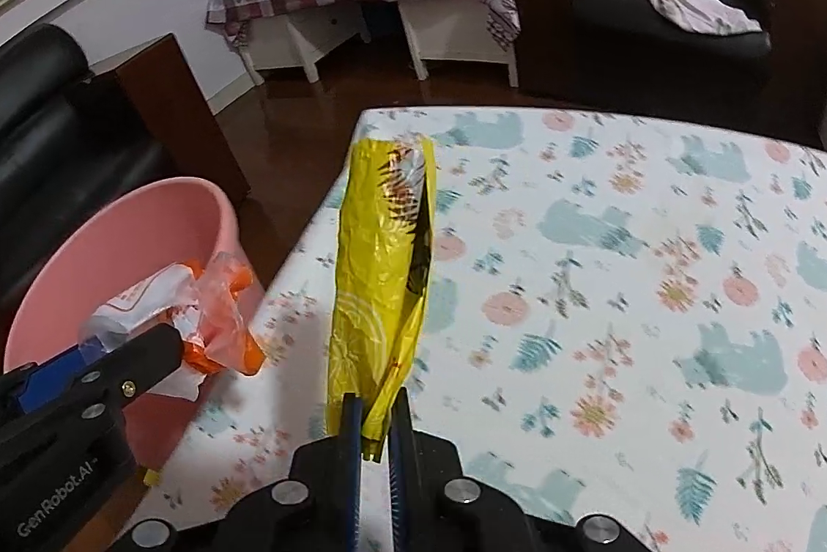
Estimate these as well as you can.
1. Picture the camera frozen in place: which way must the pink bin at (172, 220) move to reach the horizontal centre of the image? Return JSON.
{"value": "right"}
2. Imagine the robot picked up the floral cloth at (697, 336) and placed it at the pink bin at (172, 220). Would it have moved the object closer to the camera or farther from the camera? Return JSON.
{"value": "farther"}
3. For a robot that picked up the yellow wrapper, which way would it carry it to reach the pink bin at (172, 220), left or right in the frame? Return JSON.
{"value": "left"}
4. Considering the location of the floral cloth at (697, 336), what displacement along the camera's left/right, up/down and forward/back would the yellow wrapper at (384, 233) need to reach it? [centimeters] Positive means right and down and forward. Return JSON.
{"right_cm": 16.1, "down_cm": 3.9, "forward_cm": 6.4}
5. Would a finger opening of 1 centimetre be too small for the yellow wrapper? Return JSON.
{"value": true}
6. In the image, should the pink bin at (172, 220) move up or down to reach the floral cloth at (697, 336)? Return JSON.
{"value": "down"}
